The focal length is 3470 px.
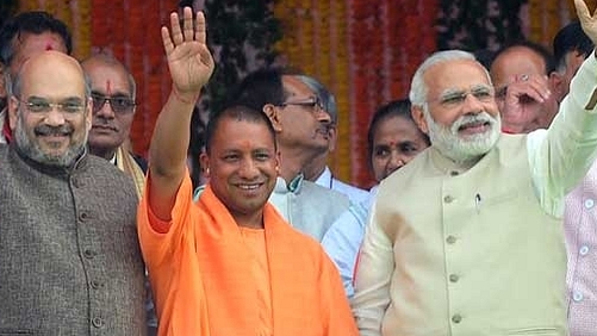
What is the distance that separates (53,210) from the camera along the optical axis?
10.1 meters

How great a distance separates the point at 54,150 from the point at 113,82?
81.5 inches

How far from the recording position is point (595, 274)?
10.9 m

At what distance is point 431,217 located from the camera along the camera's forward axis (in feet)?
34.7

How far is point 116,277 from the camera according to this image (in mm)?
10082

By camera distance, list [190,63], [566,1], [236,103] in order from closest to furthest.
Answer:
[190,63] → [236,103] → [566,1]

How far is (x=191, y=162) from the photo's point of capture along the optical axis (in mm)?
16246

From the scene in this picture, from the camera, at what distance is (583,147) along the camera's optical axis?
10140 mm

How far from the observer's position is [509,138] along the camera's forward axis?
35.2ft

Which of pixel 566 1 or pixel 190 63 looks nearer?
pixel 190 63

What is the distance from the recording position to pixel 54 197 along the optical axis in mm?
10104

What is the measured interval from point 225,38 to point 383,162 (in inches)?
152

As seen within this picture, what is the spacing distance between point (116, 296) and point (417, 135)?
311 centimetres

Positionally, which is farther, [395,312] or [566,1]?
[566,1]

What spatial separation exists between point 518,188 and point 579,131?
0.42 m

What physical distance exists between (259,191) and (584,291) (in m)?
1.12

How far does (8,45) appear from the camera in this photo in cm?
1251

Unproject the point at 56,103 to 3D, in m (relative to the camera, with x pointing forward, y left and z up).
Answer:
(10.15, 0.71, 0.19)

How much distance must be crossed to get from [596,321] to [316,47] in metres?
6.28

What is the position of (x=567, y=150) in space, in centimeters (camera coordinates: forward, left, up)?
(1018, -79, 5)

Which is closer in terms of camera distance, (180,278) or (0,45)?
(180,278)

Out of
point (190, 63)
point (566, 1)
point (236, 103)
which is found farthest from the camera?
point (566, 1)

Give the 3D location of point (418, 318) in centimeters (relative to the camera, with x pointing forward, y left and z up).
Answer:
(1039, -36, -45)
